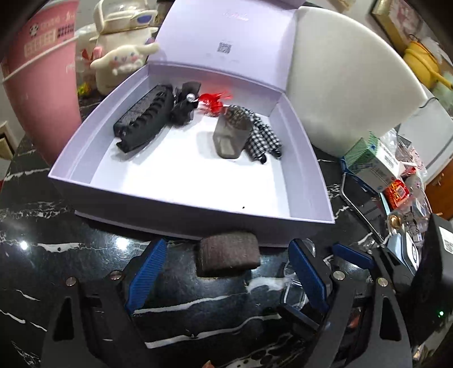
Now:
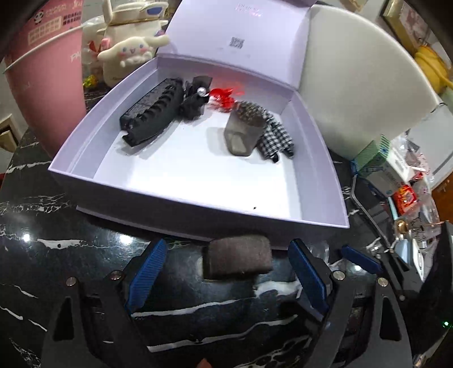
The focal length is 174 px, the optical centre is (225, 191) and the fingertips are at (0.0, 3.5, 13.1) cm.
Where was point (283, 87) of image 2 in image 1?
[271, 90]
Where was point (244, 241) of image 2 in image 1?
[232, 239]
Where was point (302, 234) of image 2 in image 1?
[289, 231]
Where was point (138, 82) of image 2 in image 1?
[130, 90]
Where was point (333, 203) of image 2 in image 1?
[319, 200]
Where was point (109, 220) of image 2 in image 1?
[106, 223]
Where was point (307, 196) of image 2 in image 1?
[295, 194]
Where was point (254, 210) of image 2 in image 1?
[243, 209]
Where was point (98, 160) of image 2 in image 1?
[95, 166]
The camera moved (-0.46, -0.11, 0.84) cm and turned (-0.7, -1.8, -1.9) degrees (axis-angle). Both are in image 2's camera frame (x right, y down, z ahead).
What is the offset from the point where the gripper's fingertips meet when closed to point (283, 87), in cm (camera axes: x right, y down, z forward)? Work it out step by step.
Match in image 1: (271, 90)
Lens distortion: too large to triangulate
Estimated depth ≈ 22.1 cm
Right of the camera ≈ 8.8 cm
Down from the camera ≈ -15.9 cm
Offset = (right, down, depth) - fingertips = (8.8, -15.9, 22.1) - (0.0, 3.5, 13.1) = (8.8, -19.4, 9.0) cm
Would the fingertips close on that exact spot? no
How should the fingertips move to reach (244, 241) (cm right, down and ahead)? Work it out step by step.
Match in image 1: (232, 239)
Lens distortion: small
Corrected for the turn = (232, 239) rotated by (0.7, 1.8, 1.9) degrees = (236, 237)
Parallax in x = 236 - 244 = -8 px, too small to triangulate
Estimated depth ≈ 10.4 cm
Right of the camera = (x - centre x) × depth / focal length = (244 - 225) × 10.4 / 174 = 1.1 cm
Down from the camera = (y - centre y) × depth / focal length = (241 - 191) × 10.4 / 174 = 3.0 cm
Offset = (right, down, depth) - fingertips = (1.1, 3.0, 10.4) - (0.0, 3.5, 13.1) = (1.1, -0.5, -2.7) cm
Would the fingertips close on that exact spot? maybe
